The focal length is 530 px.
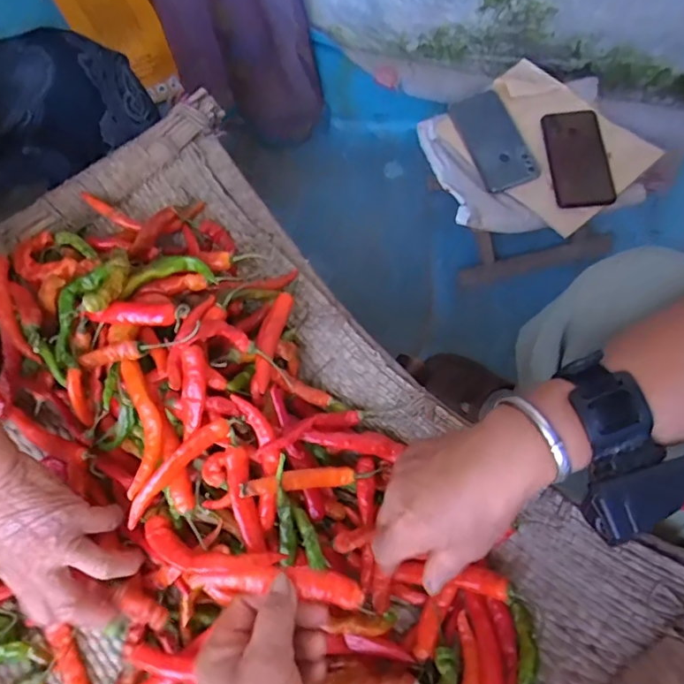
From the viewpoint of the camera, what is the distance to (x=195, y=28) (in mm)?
783

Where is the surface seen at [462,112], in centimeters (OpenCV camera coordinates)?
(17.9, -33.7, 79.0)

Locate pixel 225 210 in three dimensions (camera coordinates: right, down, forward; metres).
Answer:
(-0.116, -0.131, 0.543)

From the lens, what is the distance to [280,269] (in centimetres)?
51.2

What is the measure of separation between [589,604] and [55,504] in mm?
381

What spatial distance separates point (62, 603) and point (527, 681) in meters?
0.322

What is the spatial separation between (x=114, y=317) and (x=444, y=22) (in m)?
0.710

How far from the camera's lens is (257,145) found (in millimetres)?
987

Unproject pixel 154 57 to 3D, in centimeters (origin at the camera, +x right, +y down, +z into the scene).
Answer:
(-33.6, -50.9, 99.2)

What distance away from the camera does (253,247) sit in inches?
20.70

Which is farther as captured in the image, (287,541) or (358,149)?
(358,149)

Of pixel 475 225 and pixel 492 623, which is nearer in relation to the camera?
pixel 492 623

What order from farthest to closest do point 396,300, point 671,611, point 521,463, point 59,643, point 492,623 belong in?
point 396,300
point 59,643
point 492,623
point 671,611
point 521,463

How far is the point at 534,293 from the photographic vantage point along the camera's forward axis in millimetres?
843

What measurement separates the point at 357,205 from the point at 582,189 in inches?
16.14

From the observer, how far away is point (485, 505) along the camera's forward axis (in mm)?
290

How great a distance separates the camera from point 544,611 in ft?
1.203

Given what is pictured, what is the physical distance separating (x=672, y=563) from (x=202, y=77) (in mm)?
878

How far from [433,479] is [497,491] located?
1.49 inches

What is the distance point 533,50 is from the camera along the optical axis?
0.885 m

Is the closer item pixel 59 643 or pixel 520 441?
pixel 520 441

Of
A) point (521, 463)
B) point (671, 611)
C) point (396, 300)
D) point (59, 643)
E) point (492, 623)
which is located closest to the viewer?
point (521, 463)

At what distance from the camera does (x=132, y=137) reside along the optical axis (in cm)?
53.9
